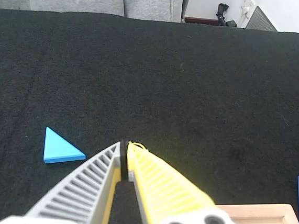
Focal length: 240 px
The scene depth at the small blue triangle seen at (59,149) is 201 mm.
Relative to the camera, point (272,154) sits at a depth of 235 mm.
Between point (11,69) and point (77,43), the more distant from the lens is point (77,43).
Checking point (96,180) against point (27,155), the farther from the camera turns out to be point (27,155).
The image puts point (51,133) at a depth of 209 mm.
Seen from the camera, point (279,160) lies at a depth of 232 mm.
